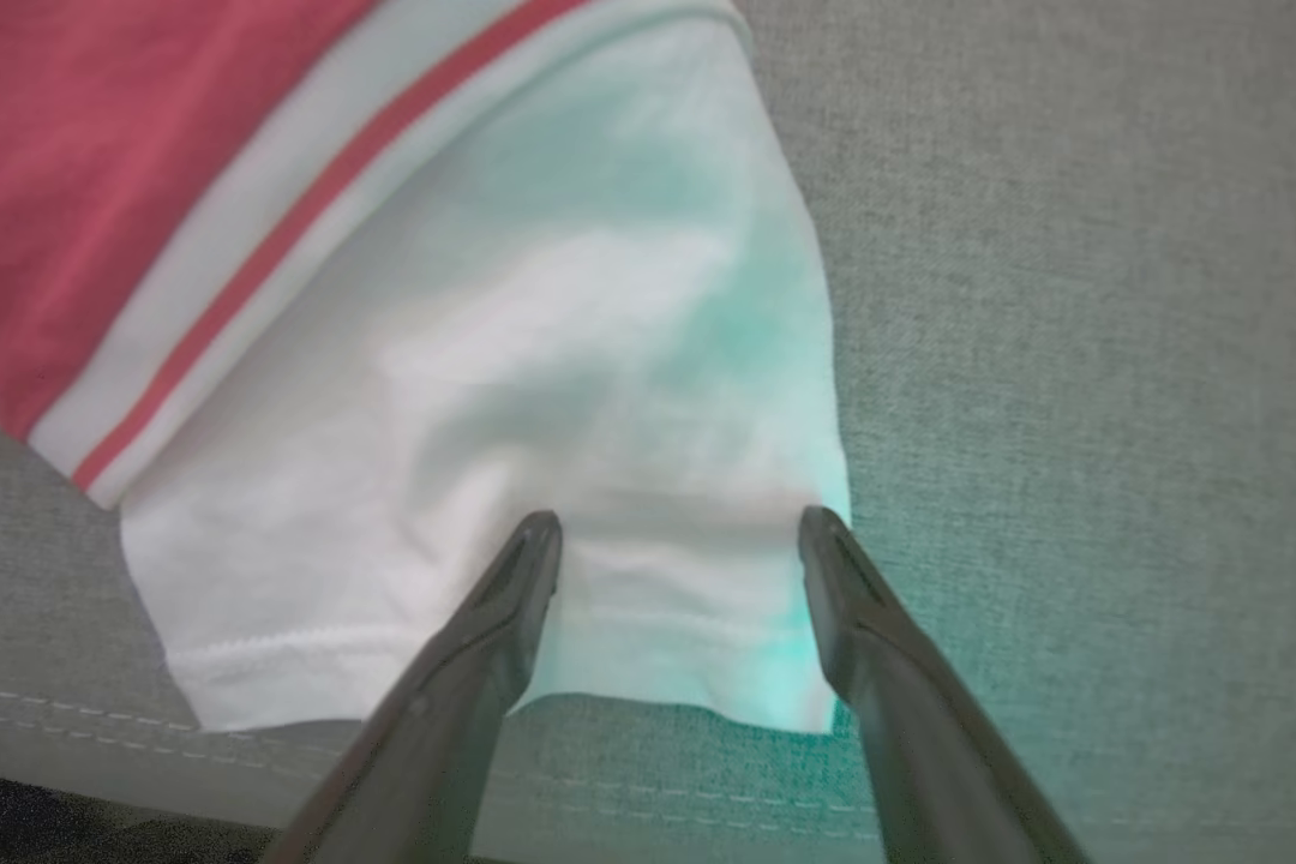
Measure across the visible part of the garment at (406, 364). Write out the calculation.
Actual size: about 12.0 cm
Opposite edges: (85, 364), (831, 365)
Apparent size = sqrt((831 - 85)^2 + (365 - 364)^2) = 746 px
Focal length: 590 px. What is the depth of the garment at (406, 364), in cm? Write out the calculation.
Distance from the camera = focal length * actual size / apparent size = 590 * 12.0 / 746 = 9.5 cm
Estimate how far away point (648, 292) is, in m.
0.090
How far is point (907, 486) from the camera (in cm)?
10.2
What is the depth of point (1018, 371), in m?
0.105
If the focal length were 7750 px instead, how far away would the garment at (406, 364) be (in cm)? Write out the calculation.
Distance from the camera = focal length * actual size / apparent size = 7750 * 12.0 / 746 = 124.7 cm
